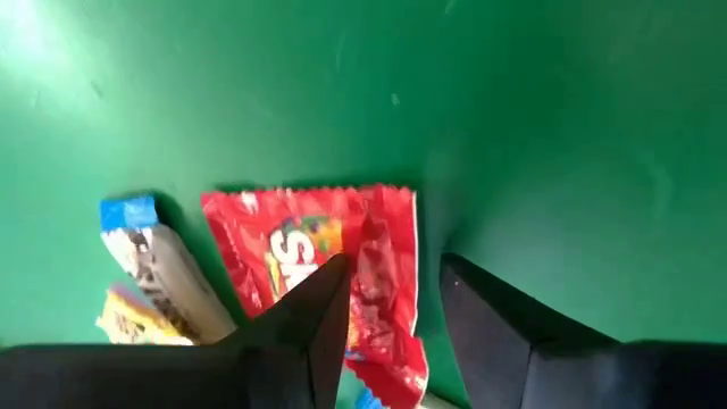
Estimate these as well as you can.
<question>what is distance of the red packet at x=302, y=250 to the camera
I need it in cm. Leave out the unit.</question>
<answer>11.0</answer>
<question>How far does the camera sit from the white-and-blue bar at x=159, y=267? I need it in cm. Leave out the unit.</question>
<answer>13.5</answer>
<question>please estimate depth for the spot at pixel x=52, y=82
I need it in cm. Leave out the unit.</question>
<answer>11.0</answer>
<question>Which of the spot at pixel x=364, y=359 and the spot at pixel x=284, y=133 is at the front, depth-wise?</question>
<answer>spot at pixel x=284, y=133</answer>
